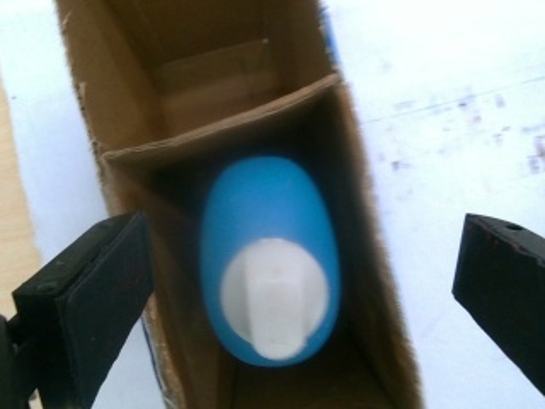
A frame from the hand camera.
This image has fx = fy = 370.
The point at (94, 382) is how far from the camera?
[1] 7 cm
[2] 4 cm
1
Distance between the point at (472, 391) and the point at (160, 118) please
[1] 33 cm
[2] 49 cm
1
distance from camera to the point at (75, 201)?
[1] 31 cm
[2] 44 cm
1
